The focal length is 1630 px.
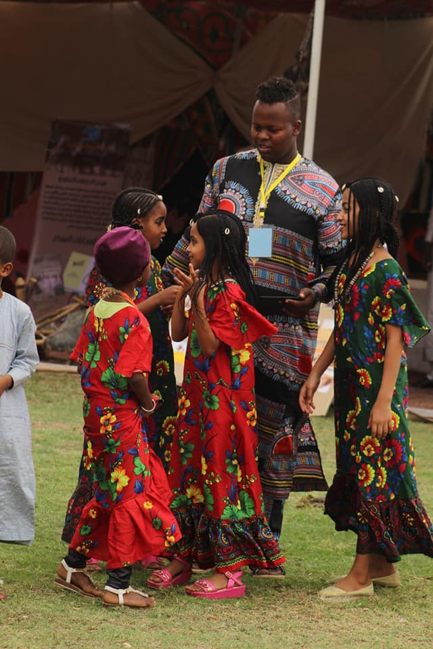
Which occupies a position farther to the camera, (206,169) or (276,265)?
(206,169)

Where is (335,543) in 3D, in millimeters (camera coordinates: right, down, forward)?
(568, 1047, 7791)

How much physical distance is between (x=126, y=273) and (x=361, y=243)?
108 centimetres

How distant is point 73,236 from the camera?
18.9 m

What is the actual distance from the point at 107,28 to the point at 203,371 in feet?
41.1

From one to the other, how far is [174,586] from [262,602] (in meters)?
0.41

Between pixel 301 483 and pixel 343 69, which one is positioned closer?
pixel 301 483

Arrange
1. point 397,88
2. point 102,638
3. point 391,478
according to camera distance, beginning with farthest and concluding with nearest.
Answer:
point 397,88 → point 391,478 → point 102,638

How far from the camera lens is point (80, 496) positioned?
255 inches

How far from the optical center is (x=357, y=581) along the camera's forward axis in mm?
6406

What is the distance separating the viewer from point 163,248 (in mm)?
19505

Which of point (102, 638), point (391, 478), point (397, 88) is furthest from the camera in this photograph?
point (397, 88)

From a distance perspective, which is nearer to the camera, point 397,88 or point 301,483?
point 301,483

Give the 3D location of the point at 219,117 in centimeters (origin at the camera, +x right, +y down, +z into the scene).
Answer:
(4, -239, 1874)

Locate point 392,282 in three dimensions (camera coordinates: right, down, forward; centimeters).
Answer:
(69, -16, 635)

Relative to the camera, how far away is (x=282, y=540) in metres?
7.77

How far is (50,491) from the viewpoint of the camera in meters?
8.80

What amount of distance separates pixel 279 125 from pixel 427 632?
217cm

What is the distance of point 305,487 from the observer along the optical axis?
7.07m

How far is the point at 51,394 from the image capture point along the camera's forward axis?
13543 millimetres

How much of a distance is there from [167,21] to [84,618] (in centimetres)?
1320

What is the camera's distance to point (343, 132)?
1763 centimetres

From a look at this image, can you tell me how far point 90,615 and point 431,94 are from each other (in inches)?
481
